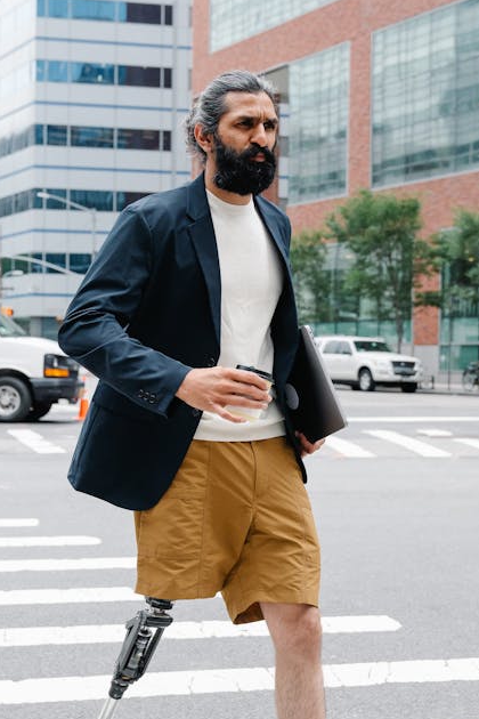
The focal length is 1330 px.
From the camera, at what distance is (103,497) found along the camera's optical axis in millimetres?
3539

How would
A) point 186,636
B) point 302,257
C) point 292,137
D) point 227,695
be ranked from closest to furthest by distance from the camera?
1. point 227,695
2. point 186,636
3. point 302,257
4. point 292,137

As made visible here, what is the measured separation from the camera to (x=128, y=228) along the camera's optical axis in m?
3.53

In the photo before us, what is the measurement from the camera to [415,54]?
53049 mm

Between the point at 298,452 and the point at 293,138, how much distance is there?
6096cm

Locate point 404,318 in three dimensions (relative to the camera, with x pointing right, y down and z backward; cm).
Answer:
(592, -145, -4764)

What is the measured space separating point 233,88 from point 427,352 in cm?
4968

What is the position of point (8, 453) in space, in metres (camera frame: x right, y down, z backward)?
(-2.74, 1.12, -15.87)

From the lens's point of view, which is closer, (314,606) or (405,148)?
(314,606)

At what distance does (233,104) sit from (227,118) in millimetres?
39

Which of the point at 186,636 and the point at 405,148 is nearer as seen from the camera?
the point at 186,636

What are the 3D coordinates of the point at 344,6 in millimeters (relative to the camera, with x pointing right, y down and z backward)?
(4595, -15354, -58050)

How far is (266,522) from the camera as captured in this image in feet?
11.5

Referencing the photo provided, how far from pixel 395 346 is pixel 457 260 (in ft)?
37.2

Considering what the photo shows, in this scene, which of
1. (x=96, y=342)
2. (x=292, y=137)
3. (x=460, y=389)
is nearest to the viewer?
(x=96, y=342)

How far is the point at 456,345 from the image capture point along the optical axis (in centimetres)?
5050

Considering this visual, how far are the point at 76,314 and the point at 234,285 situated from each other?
1.43 feet

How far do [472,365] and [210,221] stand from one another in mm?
39439

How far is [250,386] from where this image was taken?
10.5 feet

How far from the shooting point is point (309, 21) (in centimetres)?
6097

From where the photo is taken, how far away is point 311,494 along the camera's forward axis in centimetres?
1219

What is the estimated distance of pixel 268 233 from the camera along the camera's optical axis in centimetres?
370

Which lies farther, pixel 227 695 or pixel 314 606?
pixel 227 695
